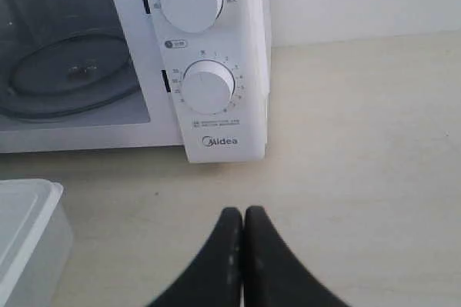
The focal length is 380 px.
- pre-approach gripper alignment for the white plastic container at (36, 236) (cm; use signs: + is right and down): -15, 10
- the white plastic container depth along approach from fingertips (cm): 14
